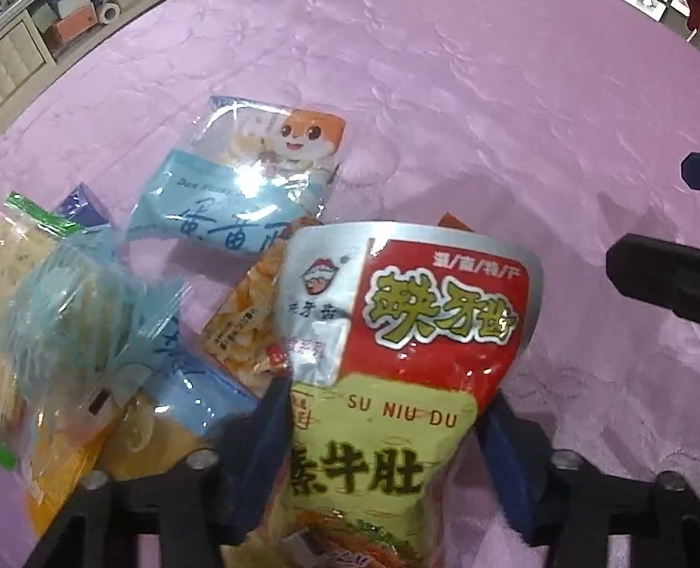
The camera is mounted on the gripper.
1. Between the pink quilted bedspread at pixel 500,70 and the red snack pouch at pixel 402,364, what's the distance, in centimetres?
21 cm
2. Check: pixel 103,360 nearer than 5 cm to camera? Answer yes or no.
no
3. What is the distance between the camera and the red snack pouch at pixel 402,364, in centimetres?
9 cm
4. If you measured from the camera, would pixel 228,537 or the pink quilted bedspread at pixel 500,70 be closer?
pixel 228,537
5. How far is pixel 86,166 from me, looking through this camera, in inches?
8 in
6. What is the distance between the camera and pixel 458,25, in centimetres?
23 cm
